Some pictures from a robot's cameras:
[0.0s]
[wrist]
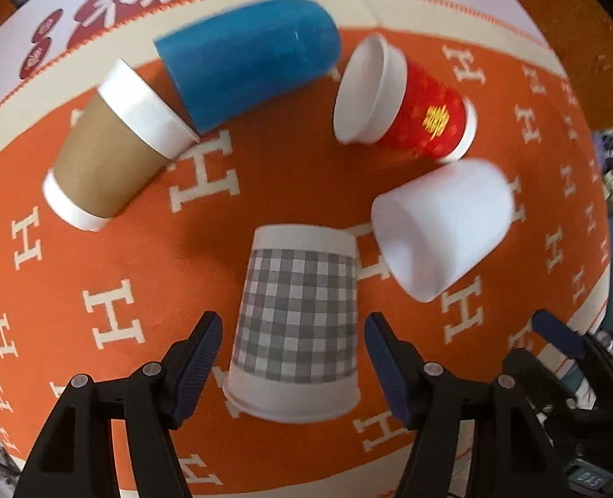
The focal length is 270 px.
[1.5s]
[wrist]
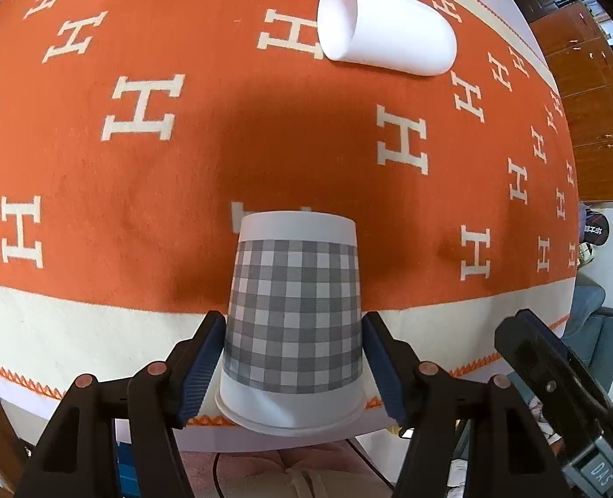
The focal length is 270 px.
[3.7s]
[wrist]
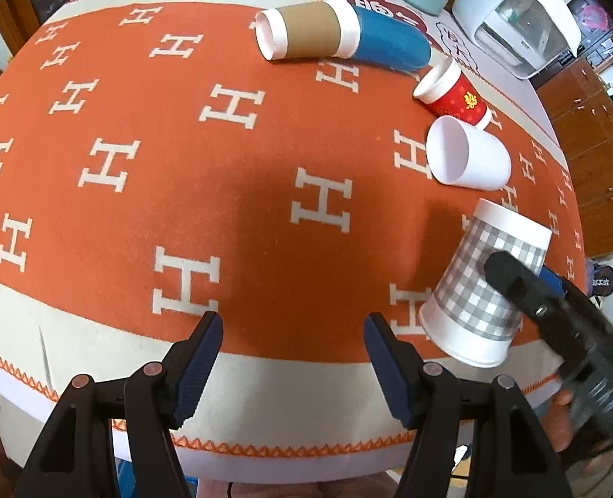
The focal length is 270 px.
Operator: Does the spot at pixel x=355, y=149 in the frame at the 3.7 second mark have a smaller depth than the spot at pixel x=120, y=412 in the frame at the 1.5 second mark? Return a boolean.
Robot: False
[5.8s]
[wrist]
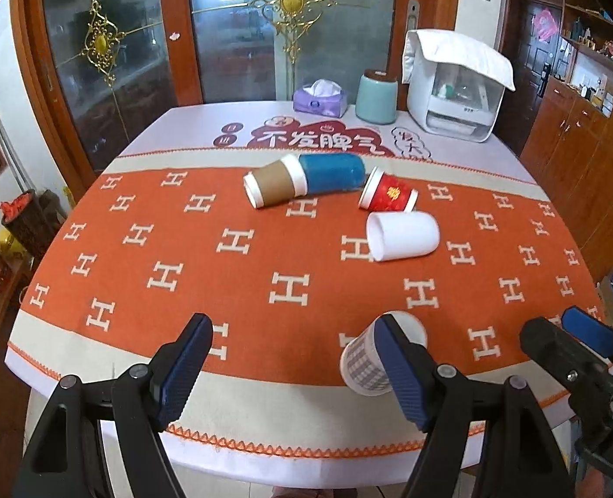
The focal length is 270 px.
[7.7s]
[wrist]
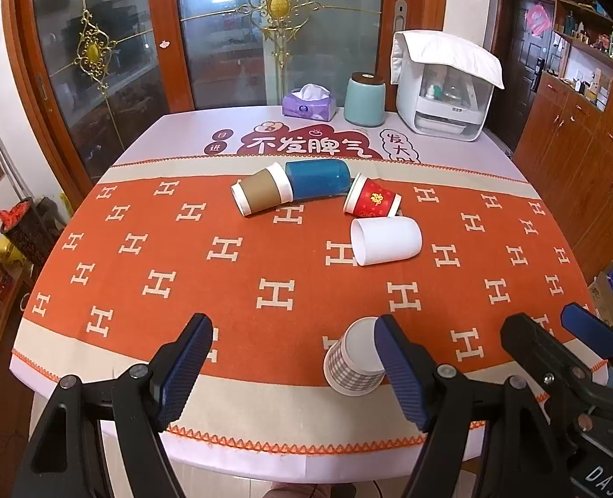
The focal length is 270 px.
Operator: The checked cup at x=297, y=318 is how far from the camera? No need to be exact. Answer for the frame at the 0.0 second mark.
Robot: 11 centimeters
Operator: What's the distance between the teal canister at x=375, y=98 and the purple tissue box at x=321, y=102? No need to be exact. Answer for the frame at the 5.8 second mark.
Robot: 15 centimeters
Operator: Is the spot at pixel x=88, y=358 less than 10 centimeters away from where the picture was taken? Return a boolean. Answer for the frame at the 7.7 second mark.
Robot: False
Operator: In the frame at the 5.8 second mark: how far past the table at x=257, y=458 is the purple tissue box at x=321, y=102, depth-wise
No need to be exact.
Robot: 45 centimeters
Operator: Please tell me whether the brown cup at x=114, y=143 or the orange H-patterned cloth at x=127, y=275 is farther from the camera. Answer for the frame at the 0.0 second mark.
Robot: The orange H-patterned cloth
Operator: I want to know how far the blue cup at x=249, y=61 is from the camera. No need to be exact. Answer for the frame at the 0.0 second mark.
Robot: 12 centimeters
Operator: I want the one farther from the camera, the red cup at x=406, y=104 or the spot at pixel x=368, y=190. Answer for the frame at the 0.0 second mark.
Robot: The spot at pixel x=368, y=190
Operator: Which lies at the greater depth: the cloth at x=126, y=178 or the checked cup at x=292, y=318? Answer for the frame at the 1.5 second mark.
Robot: The cloth
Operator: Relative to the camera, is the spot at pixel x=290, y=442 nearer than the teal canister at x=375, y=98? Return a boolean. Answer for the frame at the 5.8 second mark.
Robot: True
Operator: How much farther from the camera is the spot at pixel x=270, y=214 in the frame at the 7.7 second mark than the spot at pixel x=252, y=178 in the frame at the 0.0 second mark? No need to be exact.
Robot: 29 centimeters
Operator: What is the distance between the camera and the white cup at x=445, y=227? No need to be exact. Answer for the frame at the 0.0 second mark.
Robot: 13 centimeters
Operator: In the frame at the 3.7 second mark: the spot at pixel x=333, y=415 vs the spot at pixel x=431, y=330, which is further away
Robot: The spot at pixel x=333, y=415
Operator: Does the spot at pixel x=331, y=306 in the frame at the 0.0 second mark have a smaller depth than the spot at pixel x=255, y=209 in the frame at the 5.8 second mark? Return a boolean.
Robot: True
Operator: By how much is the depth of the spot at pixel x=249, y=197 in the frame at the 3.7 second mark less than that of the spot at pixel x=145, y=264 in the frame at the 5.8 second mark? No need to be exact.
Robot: 17 centimeters
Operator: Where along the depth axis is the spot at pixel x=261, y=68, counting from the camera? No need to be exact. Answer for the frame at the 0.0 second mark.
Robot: 12 centimeters
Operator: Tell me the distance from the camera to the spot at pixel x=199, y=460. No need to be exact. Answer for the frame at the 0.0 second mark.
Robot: 16 centimeters
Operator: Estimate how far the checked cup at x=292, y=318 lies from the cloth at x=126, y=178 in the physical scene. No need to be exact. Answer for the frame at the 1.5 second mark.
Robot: 12 centimeters
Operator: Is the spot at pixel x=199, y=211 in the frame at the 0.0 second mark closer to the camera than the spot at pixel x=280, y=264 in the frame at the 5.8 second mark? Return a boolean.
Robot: True
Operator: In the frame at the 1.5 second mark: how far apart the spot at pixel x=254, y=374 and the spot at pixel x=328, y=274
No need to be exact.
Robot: 5 centimeters
